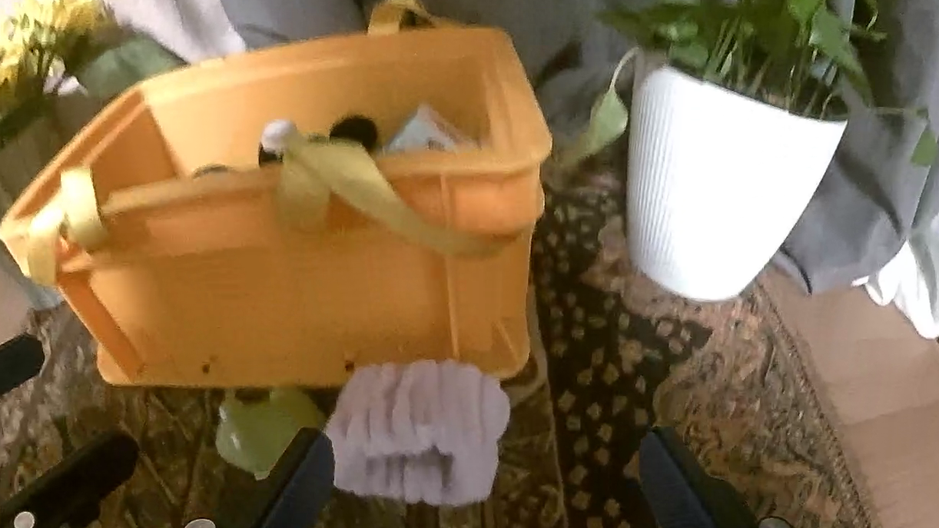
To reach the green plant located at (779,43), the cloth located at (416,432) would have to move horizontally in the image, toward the right.
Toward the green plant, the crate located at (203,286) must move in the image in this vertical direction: up.
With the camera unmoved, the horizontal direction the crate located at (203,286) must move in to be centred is right.
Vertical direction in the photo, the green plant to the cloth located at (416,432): down.
